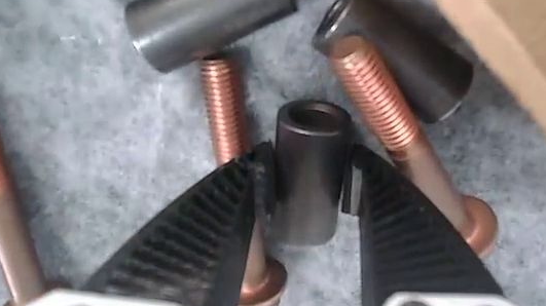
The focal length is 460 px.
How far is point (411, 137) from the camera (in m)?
0.11
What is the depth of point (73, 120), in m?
0.12
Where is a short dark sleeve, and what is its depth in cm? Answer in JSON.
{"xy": [308, 170], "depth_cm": 10.7}
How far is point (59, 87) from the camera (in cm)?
12.0
